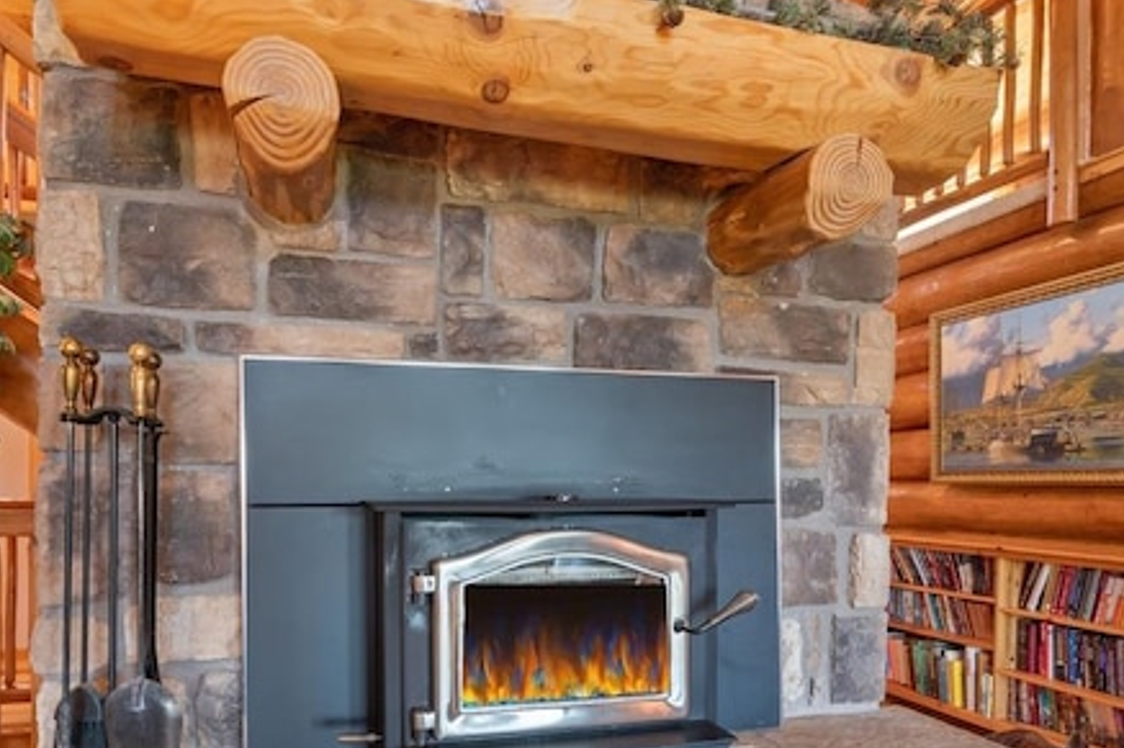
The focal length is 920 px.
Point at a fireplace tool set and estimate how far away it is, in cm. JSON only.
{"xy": [135, 697], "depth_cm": 156.7}
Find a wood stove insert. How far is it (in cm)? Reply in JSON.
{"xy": [471, 502], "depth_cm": 173.1}
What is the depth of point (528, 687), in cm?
173.1
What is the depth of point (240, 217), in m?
1.825
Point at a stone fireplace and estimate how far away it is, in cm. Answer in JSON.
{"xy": [453, 302], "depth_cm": 193.5}
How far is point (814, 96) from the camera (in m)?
1.722
